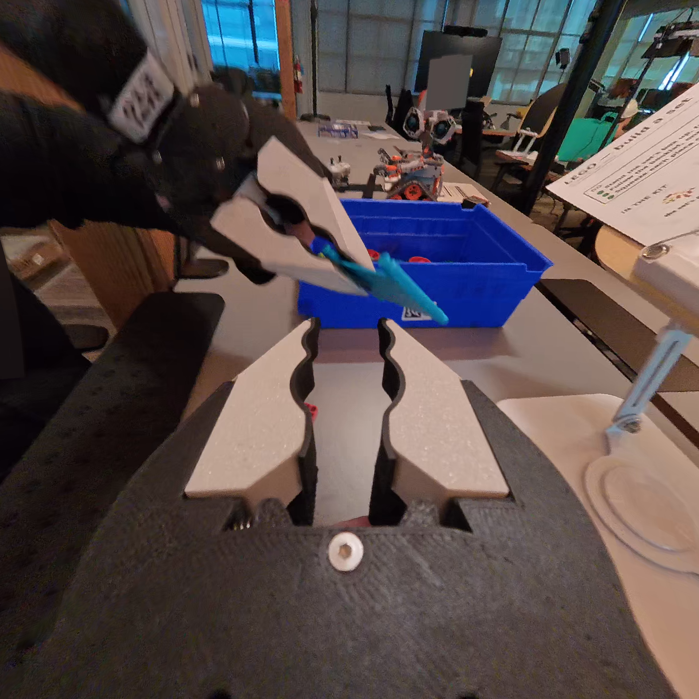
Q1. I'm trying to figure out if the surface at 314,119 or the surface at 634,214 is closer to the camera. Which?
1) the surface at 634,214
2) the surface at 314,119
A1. 1

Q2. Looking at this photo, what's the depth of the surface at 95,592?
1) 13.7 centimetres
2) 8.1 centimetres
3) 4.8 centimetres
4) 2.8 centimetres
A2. 3

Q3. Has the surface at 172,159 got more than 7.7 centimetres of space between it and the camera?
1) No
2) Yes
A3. 2

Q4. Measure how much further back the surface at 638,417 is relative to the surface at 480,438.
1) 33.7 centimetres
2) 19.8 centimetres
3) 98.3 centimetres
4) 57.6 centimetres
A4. 2

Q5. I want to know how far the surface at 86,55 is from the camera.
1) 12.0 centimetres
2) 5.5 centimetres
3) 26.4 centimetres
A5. 1

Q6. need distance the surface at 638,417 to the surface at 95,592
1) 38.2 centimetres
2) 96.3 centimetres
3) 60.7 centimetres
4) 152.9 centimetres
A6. 1

